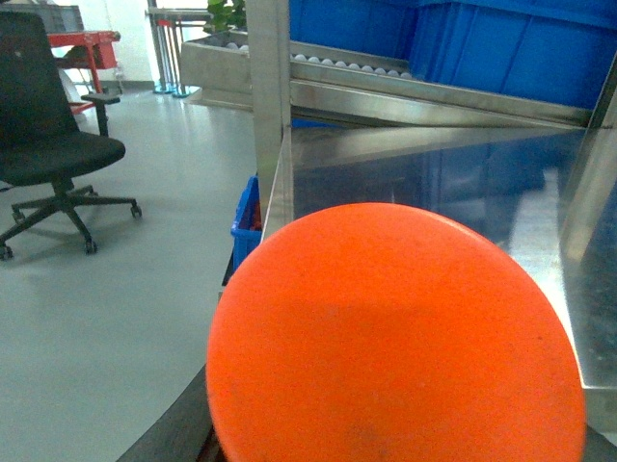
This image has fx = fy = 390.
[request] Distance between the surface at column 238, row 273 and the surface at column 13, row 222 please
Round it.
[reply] 244 cm
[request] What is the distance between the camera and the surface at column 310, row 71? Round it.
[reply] 69 cm
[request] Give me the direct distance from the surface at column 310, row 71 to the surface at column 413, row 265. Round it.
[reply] 70 cm
